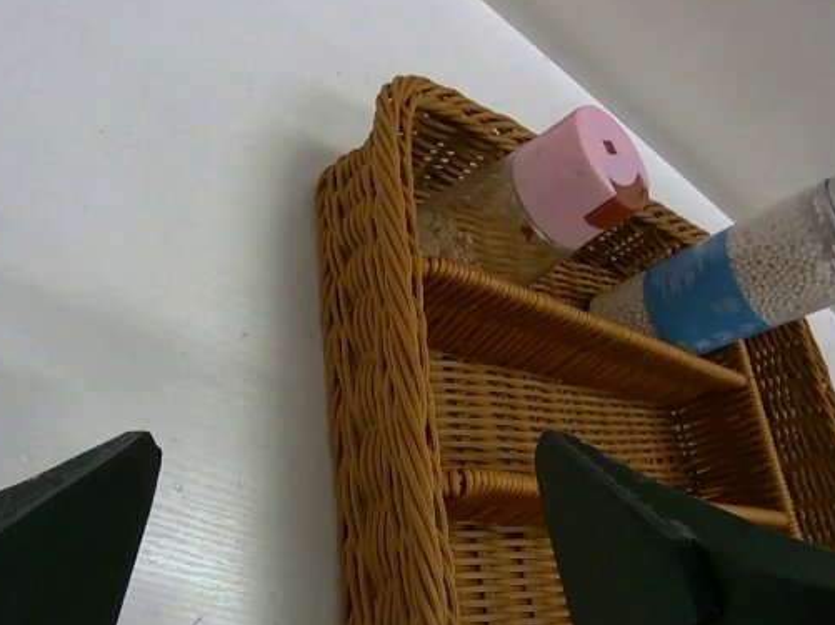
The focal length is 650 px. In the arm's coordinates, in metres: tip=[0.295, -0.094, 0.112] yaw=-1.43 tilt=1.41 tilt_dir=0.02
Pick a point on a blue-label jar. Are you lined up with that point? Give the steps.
Blue-label jar: at (752, 265)
Going straight down, the gripper lands at: (178, 535)
Offset right in the image ≈ 0.231 m
Offset up in the image ≈ 0.144 m
Image right, in the arm's axes = (cos(yaw), sin(yaw)) = (cos(-1.43), sin(-1.43)) = (0.140, -0.990)
Image up, in the arm's axes = (-sin(yaw), cos(yaw)) = (0.990, 0.140)
Move = offset right × image right + offset up × image up = 0.231 × (0.140, -0.990) + 0.144 × (0.990, 0.140) = (0.175, -0.209) m
New position = tip + move = (0.295, -0.094) + (0.175, -0.209) = (0.470, -0.303) m
Distance to move = √(0.175² + (-0.209)²) = 0.273 m
Lined up (within 0.02 m)? 0.273 ≥ 0.02, so no
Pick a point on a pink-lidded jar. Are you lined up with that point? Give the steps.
Pink-lidded jar: at (560, 190)
Going straight down, the gripper lands at: (178, 535)
Offset right in the image ≈ 0.092 m
Offset up in the image ≈ 0.122 m
Image right, in the arm's axes = (cos(yaw), sin(yaw)) = (cos(-1.43), sin(-1.43)) = (0.140, -0.990)
Image up, in the arm's axes = (-sin(yaw), cos(yaw)) = (0.990, 0.140)
Move = offset right × image right + offset up × image up = 0.092 × (0.140, -0.990) + 0.122 × (0.990, 0.140) = (0.134, -0.074) m
New position = tip + move = (0.295, -0.094) + (0.134, -0.074) = (0.429, -0.168) m
Distance to move = √(0.134² + (-0.074)²) = 0.153 m
Lined up (within 0.02 m)? 0.153 ≥ 0.02, so no
